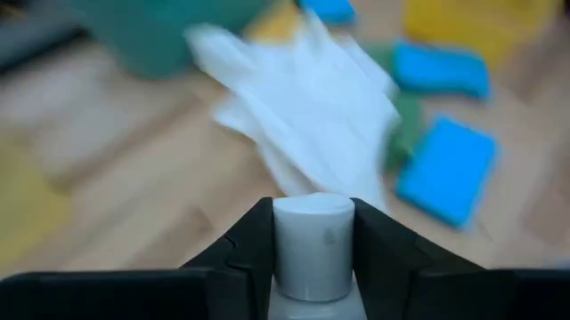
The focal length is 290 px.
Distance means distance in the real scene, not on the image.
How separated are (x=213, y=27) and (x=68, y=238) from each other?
272 millimetres

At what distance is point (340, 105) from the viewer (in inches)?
10.84

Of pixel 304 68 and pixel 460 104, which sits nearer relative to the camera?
pixel 304 68

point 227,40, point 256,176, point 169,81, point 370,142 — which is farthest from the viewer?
point 169,81

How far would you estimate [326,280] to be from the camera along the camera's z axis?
0.082 m

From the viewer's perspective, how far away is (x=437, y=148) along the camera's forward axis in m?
0.274

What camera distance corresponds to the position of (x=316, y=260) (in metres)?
0.081

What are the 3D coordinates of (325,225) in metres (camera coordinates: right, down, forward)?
(0.011, 0.018, 0.081)

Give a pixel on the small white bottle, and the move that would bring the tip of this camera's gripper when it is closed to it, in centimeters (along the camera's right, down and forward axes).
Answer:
[312,244], offset (-0.3, 0.4, -2.8)

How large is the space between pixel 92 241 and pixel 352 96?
273 mm

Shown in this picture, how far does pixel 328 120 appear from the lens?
10.23 inches

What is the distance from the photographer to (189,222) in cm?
25.7

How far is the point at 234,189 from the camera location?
0.274m

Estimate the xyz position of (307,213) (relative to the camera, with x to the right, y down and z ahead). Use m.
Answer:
(0.006, 0.014, 0.081)

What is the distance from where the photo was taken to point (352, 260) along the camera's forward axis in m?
0.091

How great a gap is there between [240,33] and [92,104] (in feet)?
0.676

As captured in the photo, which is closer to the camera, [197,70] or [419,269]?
[419,269]

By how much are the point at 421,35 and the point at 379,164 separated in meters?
0.222
